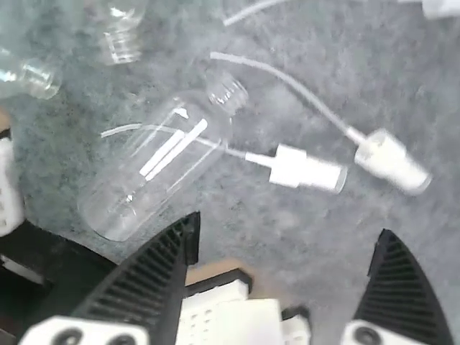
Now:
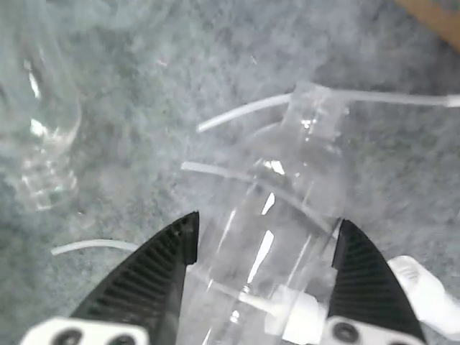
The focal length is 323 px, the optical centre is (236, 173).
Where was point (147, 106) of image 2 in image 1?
[189, 3]
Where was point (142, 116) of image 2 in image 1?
[185, 11]
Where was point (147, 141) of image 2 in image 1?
[187, 33]
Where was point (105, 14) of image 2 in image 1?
out of view
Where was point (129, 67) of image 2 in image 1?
out of view
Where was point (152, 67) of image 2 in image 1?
out of view
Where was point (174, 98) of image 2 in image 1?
out of view
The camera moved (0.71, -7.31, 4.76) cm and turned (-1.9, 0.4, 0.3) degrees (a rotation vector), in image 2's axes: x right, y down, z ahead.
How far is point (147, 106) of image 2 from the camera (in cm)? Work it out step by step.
In image 1: (189, 3)
Lens distortion: small
Without the rotation = (189, 3) rotated by (1.9, -0.4, -0.3) degrees = (185, -11)
Shift in y = -11 - 106 = -117 px
Pixels from centre = -11 - 173 = -184 px
Depth = (focal length * move down - pixels from centre * move ahead) / shift = (323 * (-7.31) - (-184) * 4.76) / (-117) = (-2361.13 - (-875.84)) / (-117) = -1485.29 / (-117) = 12.7 cm
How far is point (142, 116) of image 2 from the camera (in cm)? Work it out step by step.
In image 1: (185, 11)
Lens distortion: small
Without the rotation = (185, 11) rotated by (1.9, -0.4, -0.3) degrees = (181, -3)
Shift in y = -3 - 116 = -119 px
Pixels from centre = -3 - 173 = -176 px
Depth = (focal length * move down - pixels from centre * move ahead) / shift = (323 * (-7.31) - (-176) * 4.76) / (-119) = (-2361.13 - (-837.76)) / (-119) = -1523.37 / (-119) = 12.8 cm
